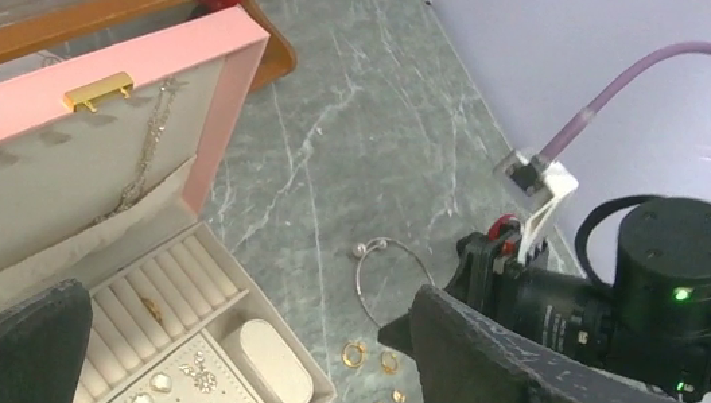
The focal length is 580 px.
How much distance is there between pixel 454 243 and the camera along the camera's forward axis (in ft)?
2.37

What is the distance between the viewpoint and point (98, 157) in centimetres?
30.4

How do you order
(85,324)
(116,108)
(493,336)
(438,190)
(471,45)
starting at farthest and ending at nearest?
1. (471,45)
2. (438,190)
3. (116,108)
4. (85,324)
5. (493,336)

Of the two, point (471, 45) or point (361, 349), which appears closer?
point (361, 349)

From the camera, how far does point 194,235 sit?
436 mm

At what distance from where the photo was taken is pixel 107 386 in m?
0.35

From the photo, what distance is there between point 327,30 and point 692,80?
456mm

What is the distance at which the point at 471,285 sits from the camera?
391mm

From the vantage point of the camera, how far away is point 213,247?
1.421ft

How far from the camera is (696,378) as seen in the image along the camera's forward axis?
35.1cm

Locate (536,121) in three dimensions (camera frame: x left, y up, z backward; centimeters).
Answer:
(-27.0, 12.0, -93.4)

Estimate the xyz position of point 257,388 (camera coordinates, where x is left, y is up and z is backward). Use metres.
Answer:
(0.069, -0.132, -0.401)

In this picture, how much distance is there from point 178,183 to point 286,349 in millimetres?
143

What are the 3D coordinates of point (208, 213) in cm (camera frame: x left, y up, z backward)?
(14.0, -1.1, -53.7)

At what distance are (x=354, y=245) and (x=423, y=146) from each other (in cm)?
21.6

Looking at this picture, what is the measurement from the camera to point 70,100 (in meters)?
0.22

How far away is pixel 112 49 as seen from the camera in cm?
25.5

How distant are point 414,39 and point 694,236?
25.05 inches

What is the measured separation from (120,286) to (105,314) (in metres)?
0.02

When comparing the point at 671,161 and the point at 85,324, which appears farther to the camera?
the point at 671,161

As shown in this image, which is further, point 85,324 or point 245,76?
point 245,76

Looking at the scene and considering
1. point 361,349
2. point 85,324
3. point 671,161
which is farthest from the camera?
point 671,161

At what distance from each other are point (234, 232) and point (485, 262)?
0.25m
